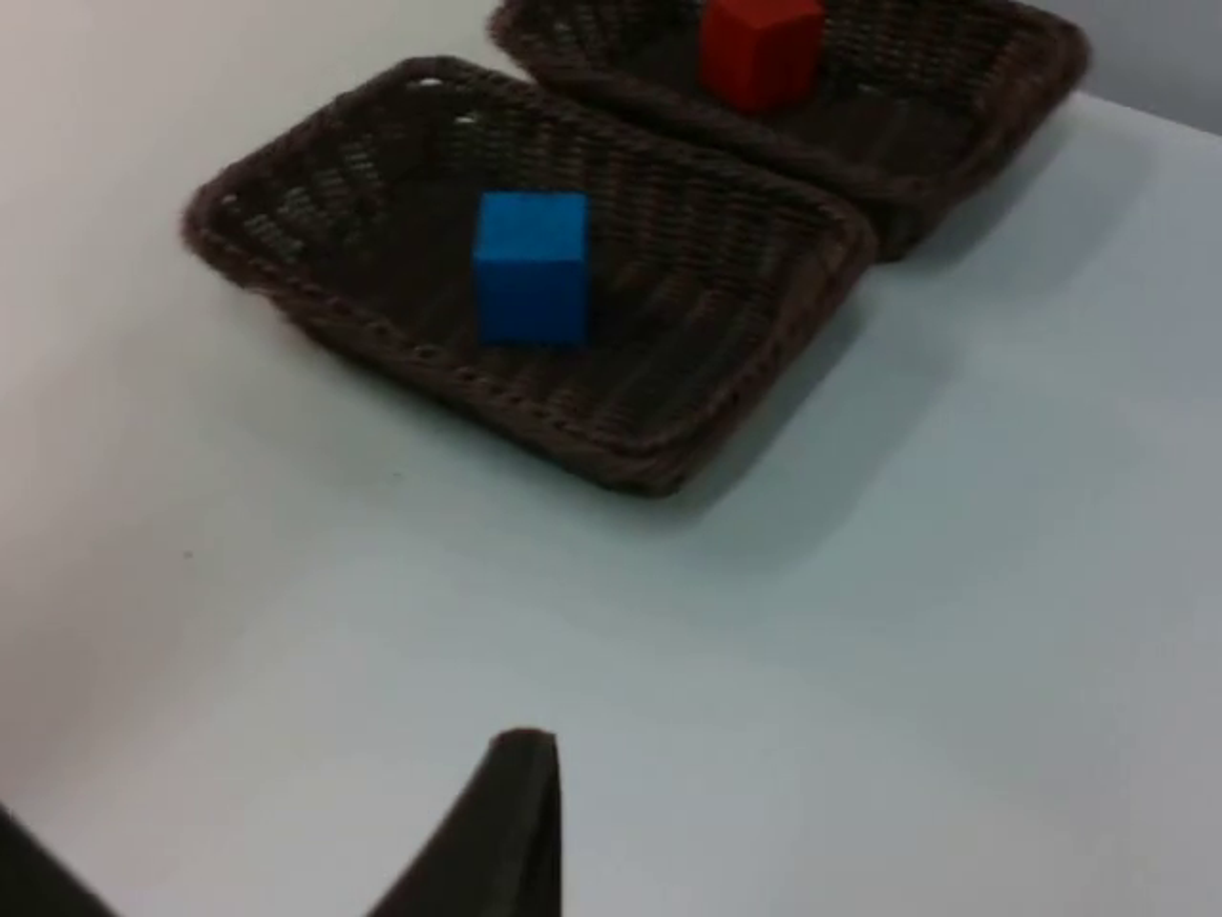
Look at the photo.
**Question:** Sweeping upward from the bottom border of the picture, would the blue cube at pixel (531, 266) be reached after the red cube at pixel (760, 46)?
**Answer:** no

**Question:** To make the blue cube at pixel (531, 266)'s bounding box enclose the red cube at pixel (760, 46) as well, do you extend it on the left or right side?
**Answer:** right

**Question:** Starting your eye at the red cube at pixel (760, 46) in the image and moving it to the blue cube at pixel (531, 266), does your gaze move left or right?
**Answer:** left

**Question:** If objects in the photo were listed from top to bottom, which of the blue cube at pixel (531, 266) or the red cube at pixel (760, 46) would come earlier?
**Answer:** the red cube

